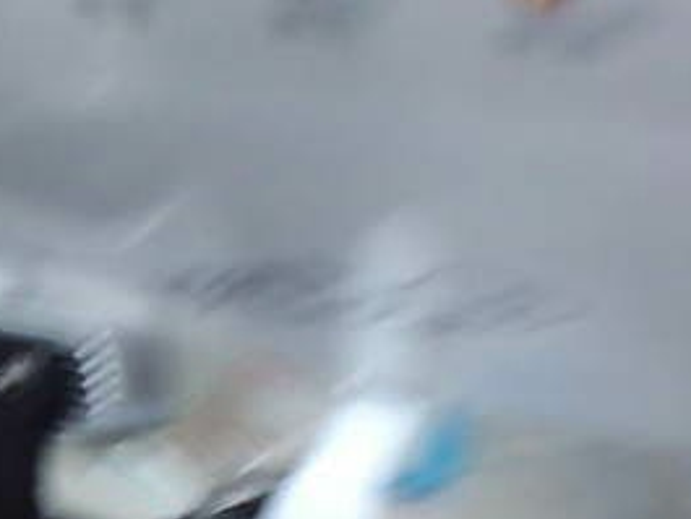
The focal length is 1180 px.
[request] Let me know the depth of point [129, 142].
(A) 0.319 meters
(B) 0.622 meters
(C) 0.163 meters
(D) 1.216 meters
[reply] C
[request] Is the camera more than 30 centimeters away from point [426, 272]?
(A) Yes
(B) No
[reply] B
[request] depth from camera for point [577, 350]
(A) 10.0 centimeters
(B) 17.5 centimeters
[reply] B
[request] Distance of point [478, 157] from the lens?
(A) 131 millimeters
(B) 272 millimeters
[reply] A
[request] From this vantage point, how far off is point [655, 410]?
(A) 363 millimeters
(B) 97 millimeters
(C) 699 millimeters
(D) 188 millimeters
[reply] D
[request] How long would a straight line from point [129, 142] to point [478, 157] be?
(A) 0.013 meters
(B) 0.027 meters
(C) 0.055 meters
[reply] C
